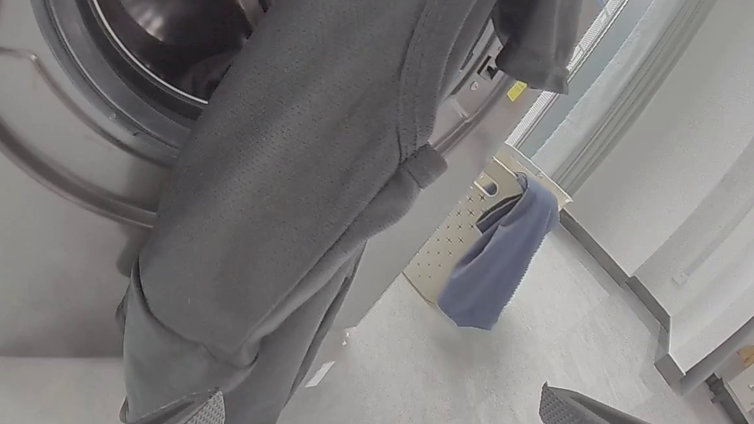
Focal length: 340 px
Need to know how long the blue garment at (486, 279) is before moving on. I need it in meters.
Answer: 0.307 m
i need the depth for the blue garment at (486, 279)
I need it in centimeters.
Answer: 60.6 cm
